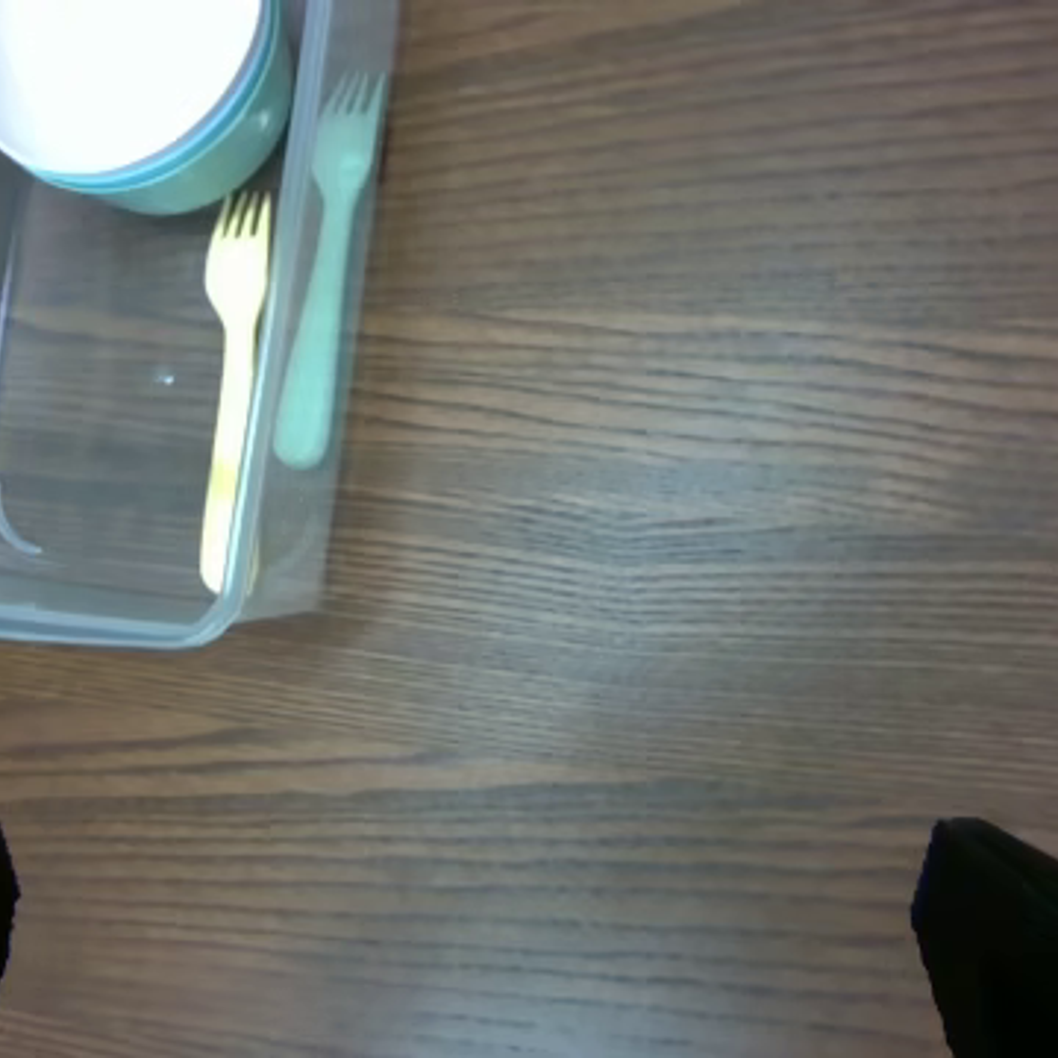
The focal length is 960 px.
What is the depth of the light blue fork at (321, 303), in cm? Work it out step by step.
Physical size ≈ 14.4 cm
Edges: (295, 468), (358, 74)
Apparent size = sqrt((358 - 295)^2 + (468 - 74)^2) = 399 px
Distance from the camera = focal length * physical size / apparent size = 960 * 14.4 / 399 = 34.6 cm
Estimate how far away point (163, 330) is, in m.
0.389
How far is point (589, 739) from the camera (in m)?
0.335
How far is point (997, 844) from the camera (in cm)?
8.4
